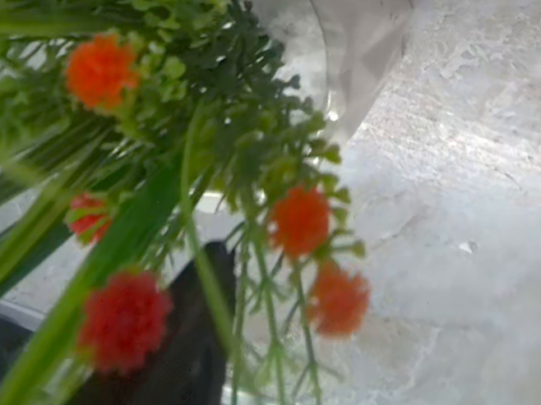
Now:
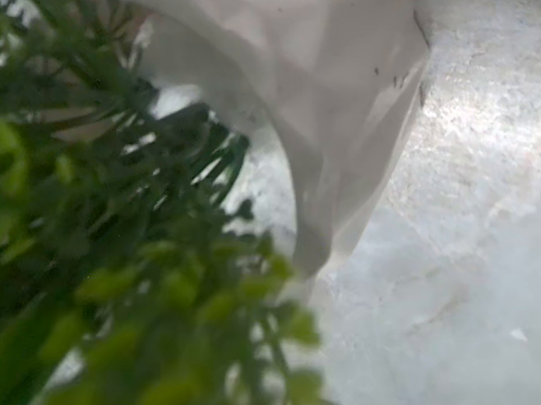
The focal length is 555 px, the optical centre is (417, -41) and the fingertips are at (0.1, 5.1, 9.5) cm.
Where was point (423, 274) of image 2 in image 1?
[392, 195]
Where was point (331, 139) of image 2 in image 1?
[351, 35]
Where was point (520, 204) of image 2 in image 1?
[473, 136]
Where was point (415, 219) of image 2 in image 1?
[389, 149]
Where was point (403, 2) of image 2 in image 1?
out of view
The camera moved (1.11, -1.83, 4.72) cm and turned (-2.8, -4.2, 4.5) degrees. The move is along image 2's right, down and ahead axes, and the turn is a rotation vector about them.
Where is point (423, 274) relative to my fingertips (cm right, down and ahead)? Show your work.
In image 1: (392, 195)
Lens distortion: small
Without the rotation = (392, 195) rotated by (2.8, 4.2, -4.5) degrees = (450, 163)
Parallax in y = 163 - 274 = -111 px
Pixels from centre = 163 - (-41) = 204 px
Depth = (focal length × move down - pixels from centre × move ahead) / parallax = (555 × (-1.83) - 204 × 4.72) / (-111) = (-1015.65 - 962.88) / (-111) = -1978.53 / (-111) = 17.8 cm
Right of the camera ≈ 0.2 cm
Down from the camera ≈ 9.5 cm
Offset = (right, down, depth) - fingertips = (0.2, 9.5, 17.8) - (0.1, 5.1, 9.5) = (0.1, 4.4, 8.3) cm
Between the fingers? no
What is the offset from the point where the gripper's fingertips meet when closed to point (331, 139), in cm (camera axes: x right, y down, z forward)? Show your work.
In image 1: (351, 35)
Lens distortion: small
Without the rotation = (351, 35) rotated by (2.8, 4.2, -4.5) degrees = (397, 10)
Parallax in y = 10 - 139 = -129 px
Pixels from centre = 10 - (-41) = 51 px
Depth = (focal length × move down - pixels from centre × move ahead) / parallax = (555 × (-1.83) - 51 × 4.72) / (-129) = (-1015.65 - 240.72) / (-129) = -1256.37 / (-129) = 9.7 cm
Right of the camera ≈ -1.5 cm
Down from the camera ≈ 3.0 cm
Offset = (right, down, depth) - fingertips = (-1.5, 3.0, 9.7) - (0.1, 5.1, 9.5) = (-1.6, -2.1, 0.2) cm
Between the fingers? maybe
